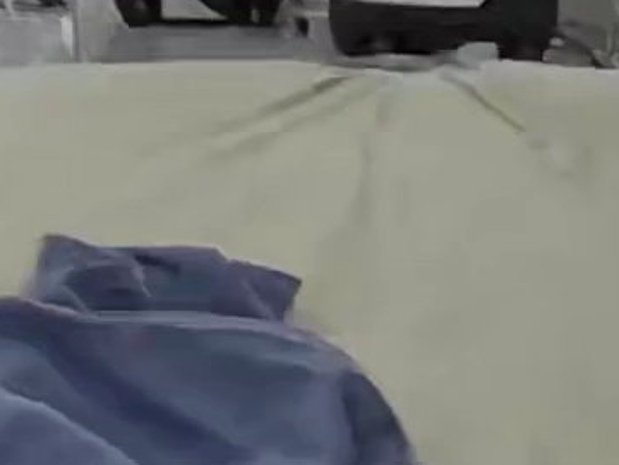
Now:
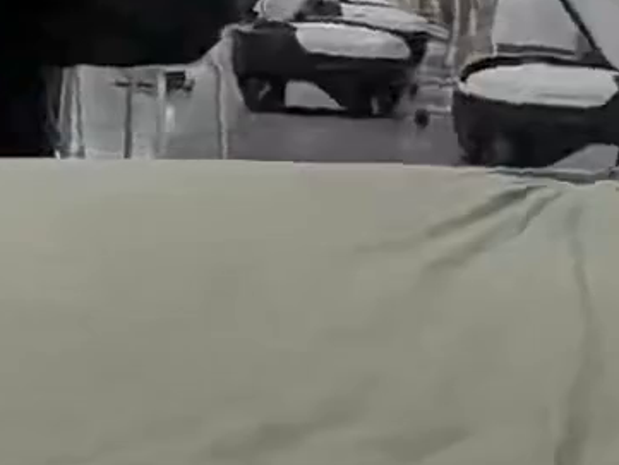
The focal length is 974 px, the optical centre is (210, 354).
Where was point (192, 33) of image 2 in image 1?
out of view
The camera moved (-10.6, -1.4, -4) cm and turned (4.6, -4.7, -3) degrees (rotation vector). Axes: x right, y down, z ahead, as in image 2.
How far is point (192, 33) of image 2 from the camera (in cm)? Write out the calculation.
In image 1: out of view, so can't triangulate
Estimated depth ≈ 191.3 cm
